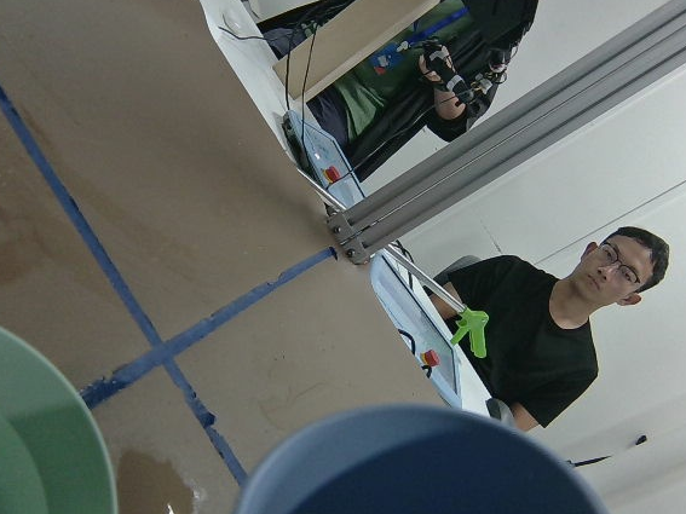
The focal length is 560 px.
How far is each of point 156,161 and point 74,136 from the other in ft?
0.24

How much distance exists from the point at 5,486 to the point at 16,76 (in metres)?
0.25

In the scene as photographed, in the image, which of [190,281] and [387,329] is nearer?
[190,281]

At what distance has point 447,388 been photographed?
1.00m

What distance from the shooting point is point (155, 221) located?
37.9 cm

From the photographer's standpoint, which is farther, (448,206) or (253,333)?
(448,206)

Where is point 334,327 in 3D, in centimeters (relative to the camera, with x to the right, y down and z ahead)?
(-0.8, 6.7, 53.8)

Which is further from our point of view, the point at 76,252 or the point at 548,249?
the point at 548,249

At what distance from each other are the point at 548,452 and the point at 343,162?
1.10m

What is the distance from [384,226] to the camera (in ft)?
2.15

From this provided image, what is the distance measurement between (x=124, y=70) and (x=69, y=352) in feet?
0.91

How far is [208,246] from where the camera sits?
42.2cm

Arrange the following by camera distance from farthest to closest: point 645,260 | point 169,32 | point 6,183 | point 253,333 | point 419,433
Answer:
point 645,260, point 169,32, point 253,333, point 6,183, point 419,433

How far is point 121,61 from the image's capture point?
46.0 cm

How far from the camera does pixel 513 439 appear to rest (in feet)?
0.62

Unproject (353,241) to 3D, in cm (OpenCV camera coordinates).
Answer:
(1.3, -1.9, 66.5)

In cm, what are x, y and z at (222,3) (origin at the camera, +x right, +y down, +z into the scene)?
(-26.5, -55.8, 123.0)

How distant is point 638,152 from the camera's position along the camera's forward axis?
2339 mm

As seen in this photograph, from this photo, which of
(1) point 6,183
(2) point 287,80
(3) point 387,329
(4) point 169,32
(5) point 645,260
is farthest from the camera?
(5) point 645,260

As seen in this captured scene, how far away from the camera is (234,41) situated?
1.14m

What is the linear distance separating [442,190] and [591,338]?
3.850 ft

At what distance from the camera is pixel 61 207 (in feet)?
1.02

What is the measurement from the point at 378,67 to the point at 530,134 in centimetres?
103.7
